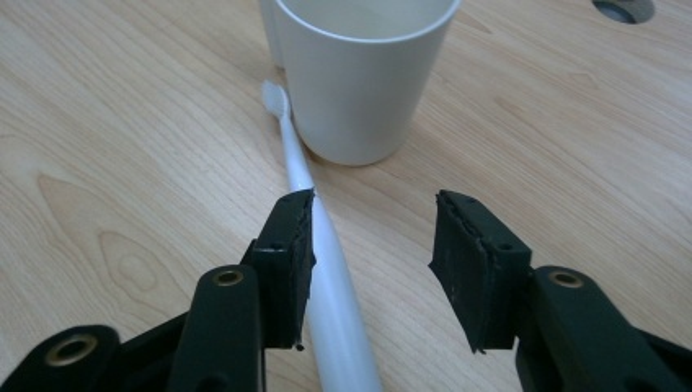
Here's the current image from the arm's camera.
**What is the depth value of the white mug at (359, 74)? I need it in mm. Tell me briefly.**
About 138 millimetres from the camera.

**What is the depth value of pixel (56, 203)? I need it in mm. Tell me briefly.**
About 197 millimetres from the camera.

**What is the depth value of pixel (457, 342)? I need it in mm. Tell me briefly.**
About 174 millimetres from the camera.

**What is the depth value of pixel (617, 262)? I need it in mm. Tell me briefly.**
About 193 millimetres from the camera.

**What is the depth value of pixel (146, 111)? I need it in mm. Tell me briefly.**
About 225 millimetres from the camera.

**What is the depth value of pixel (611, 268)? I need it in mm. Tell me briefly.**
About 191 millimetres from the camera.

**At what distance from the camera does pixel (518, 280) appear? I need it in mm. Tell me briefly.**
Estimated at 72 millimetres.

